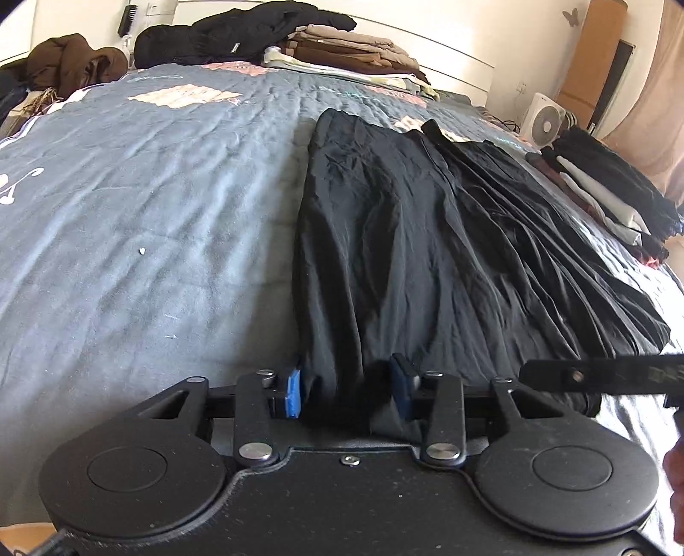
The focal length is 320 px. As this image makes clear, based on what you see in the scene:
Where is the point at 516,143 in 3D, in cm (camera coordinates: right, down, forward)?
(60.2, -49.8, 96.4)

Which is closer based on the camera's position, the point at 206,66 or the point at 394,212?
the point at 394,212

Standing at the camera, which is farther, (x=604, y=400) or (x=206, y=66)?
(x=206, y=66)

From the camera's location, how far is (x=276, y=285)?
0.600ft

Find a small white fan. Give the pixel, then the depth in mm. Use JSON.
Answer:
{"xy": [544, 122], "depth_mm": 1376}

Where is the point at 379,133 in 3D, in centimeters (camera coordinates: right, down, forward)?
(4.5, -22.1, 43.8)

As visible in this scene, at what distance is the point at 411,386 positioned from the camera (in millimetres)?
103

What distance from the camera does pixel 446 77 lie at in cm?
138.1

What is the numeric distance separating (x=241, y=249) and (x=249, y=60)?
109.6 centimetres

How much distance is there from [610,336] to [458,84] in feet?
5.457

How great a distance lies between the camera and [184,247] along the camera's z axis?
0.592 feet

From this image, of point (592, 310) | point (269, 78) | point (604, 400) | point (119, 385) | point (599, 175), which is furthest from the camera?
point (269, 78)

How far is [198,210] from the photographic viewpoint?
8.29 inches

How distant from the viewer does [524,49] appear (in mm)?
1314

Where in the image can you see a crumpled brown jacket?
(77,59)

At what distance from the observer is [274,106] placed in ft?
1.587

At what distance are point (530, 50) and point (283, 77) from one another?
1.609 meters

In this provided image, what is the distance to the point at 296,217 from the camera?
0.239m

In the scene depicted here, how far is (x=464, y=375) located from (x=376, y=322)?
0.187 feet
